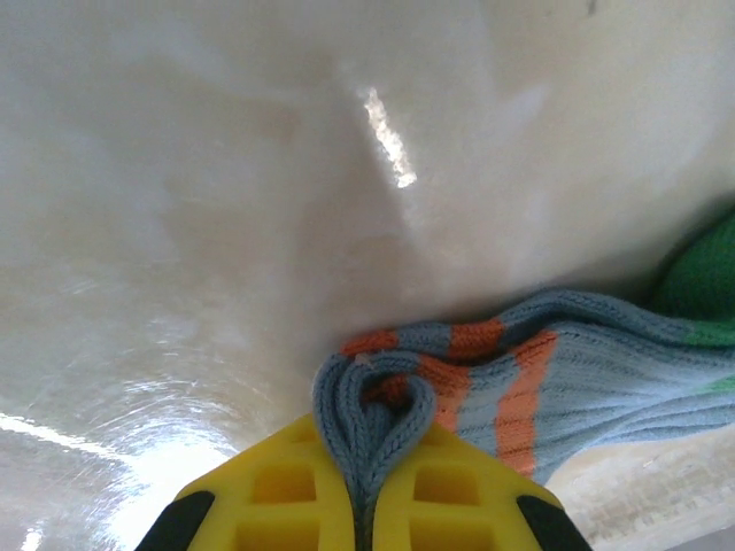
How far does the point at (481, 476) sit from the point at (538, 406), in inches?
Just about 1.6 in.
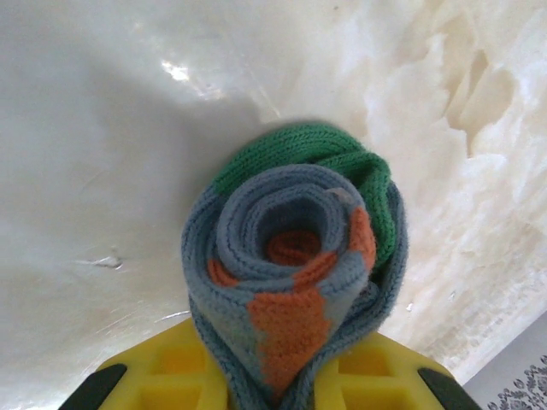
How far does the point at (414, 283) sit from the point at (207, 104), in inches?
Just about 6.3 in.
